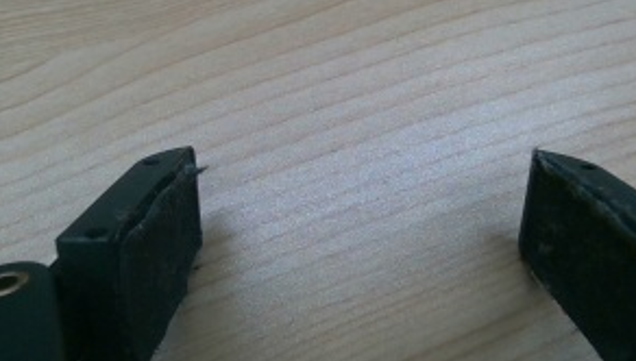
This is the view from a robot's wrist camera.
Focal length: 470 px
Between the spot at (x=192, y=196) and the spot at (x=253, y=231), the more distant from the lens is the spot at (x=253, y=231).
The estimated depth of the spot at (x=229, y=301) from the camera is 0.105 m.
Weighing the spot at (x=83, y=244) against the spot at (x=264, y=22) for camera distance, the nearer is the spot at (x=83, y=244).
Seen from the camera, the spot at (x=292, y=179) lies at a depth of 0.117 m.
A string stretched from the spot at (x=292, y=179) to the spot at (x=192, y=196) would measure 0.034 m.
